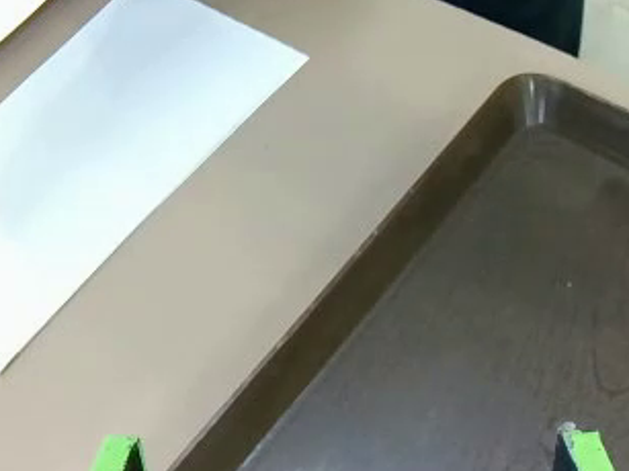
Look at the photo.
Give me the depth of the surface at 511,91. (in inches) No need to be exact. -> approx. 18 in
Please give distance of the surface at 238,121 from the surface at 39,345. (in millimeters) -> approx. 207 mm
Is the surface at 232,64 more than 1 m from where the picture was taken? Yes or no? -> no
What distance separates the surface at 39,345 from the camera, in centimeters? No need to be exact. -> approx. 46 cm
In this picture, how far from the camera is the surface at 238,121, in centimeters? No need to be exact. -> approx. 52 cm
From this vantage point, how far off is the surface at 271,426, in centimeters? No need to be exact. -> approx. 39 cm
